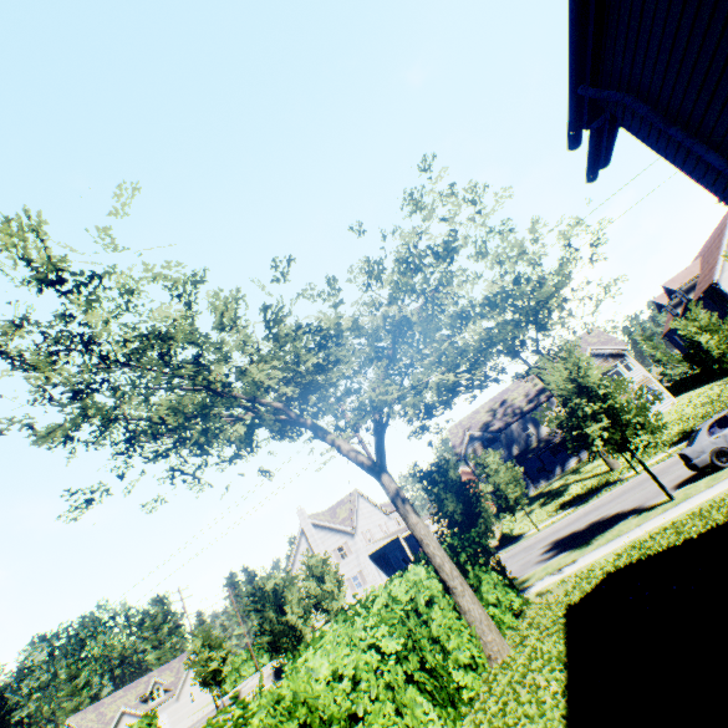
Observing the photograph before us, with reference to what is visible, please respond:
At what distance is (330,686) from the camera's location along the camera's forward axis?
5392 mm

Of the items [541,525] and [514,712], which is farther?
[541,525]

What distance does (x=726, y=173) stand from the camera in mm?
4960

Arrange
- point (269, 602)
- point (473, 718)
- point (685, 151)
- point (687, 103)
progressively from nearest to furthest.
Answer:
point (687, 103) < point (685, 151) < point (473, 718) < point (269, 602)

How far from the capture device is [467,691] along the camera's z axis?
7.72 metres

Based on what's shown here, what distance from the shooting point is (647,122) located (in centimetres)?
574

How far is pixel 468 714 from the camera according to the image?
705cm

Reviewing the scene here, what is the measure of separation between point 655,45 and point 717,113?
1.09m

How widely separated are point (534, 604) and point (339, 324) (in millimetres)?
11538

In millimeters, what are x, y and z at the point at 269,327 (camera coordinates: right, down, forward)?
(-2494, -940, 10549)

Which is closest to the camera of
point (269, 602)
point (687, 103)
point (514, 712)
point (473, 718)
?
point (687, 103)

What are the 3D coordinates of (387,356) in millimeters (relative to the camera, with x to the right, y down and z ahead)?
(779, -234, 13168)

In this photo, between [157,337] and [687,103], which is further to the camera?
[157,337]

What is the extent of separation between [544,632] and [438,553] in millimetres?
2737

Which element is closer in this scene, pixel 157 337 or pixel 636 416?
pixel 157 337

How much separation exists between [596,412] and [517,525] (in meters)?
20.3

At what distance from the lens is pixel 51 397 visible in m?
13.0

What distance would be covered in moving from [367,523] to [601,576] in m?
41.0

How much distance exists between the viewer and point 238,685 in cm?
5546

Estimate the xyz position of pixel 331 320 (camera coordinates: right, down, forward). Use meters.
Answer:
(-1.05, -1.40, 12.96)

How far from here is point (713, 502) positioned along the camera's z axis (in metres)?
12.1

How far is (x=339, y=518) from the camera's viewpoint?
4946cm

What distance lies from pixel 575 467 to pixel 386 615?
123ft
